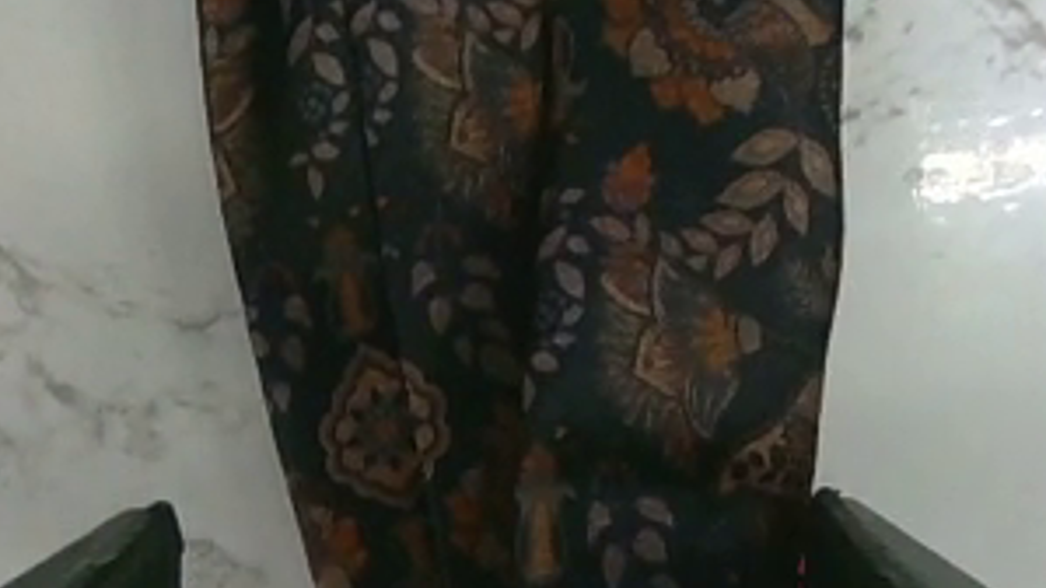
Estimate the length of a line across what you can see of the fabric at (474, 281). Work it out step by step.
Physical size: about 6.5 cm
Edges: (246, 295), (836, 259)
Size in pixels = sqrt((836 - 246)^2 + (295 - 259)^2) = 591 px
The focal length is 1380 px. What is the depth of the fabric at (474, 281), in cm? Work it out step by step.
Depth = focal length * physical size / size in pixels = 1380 * 6.5 / 591 = 15.2 cm
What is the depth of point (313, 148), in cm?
15.3
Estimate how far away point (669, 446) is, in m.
0.144
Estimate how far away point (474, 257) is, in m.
0.158
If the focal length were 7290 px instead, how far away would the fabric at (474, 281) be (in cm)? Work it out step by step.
Depth = focal length * physical size / size in pixels = 7290 * 6.5 / 591 = 80.2 cm
